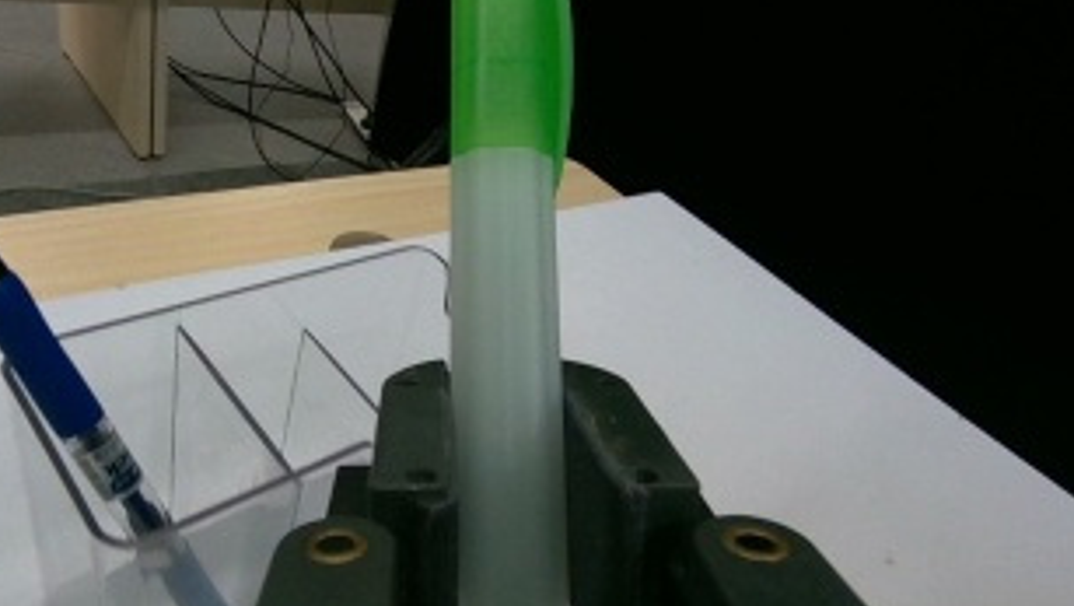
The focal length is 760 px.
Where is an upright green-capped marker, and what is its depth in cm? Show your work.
Location: (509, 387)
Edge pixels: (453, 371), (561, 371)
Apparent span = 561 - 453 = 108 px
Physical span ~ 1.3 cm
Depth = focal length * physical span / apparent span = 760 * 1.3 / 108 = 9.1 cm
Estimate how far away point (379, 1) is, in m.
1.609
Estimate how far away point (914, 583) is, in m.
0.333
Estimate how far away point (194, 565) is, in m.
0.163
